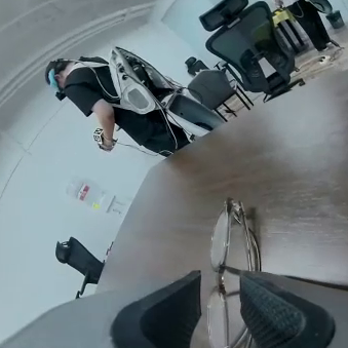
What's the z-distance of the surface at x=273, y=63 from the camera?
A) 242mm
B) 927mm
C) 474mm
B)
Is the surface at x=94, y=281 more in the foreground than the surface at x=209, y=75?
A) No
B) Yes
B)
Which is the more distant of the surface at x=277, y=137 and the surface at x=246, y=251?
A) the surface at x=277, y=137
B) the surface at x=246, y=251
A)
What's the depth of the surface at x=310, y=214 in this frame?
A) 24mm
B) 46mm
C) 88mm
C)
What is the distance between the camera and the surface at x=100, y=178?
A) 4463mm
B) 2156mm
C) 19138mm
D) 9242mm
B)
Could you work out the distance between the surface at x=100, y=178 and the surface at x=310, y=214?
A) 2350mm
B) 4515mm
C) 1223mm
A)
